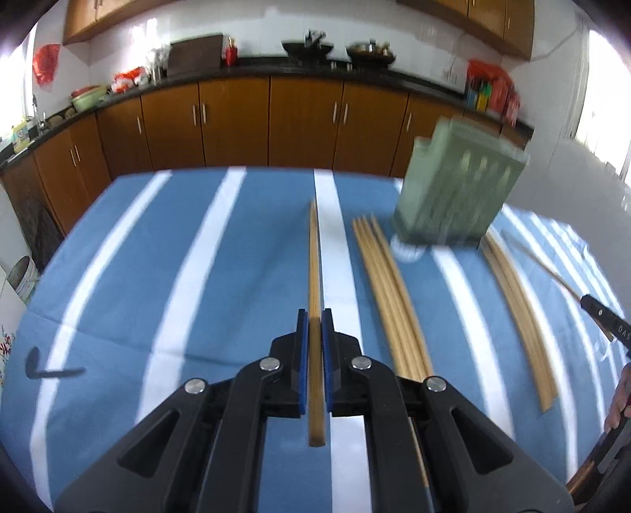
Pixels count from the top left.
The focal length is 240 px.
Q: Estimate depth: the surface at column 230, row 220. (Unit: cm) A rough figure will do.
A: 26 cm.
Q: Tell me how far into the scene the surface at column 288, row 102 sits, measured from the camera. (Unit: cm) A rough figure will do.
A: 105 cm.
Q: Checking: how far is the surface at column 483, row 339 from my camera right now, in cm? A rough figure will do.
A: 18 cm.
